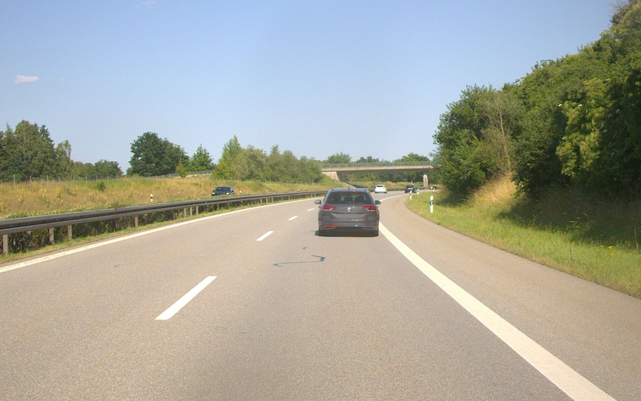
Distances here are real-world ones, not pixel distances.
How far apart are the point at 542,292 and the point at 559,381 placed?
7473 mm

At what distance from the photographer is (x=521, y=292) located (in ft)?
53.5

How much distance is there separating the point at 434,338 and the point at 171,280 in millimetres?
6980

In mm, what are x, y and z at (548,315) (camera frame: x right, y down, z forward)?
(2671, 1333, 13505)

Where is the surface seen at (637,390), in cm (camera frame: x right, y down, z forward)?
(239, 142, 868)

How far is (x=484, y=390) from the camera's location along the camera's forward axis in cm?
865

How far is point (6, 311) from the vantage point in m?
13.2

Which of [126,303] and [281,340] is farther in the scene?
[126,303]

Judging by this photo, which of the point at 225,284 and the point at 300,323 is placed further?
the point at 225,284

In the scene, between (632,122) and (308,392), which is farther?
(632,122)

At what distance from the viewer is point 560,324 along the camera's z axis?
12.7 metres

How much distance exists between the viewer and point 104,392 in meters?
8.26

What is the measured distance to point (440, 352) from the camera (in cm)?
1048

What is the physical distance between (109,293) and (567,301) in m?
6.06

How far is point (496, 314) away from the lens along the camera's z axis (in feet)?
44.5

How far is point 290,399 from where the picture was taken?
8.10m

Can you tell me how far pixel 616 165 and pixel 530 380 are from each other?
26.9 m

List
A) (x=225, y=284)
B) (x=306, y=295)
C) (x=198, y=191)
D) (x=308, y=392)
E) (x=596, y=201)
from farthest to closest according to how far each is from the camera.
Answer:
1. (x=198, y=191)
2. (x=596, y=201)
3. (x=225, y=284)
4. (x=306, y=295)
5. (x=308, y=392)

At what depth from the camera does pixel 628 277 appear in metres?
17.7

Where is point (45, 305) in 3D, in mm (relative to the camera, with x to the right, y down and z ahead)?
(-3287, 1245, 13756)

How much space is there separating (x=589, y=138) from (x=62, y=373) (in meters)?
29.3

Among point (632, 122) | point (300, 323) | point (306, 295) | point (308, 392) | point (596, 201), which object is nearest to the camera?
point (308, 392)

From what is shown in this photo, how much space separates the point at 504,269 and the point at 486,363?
34.7 ft
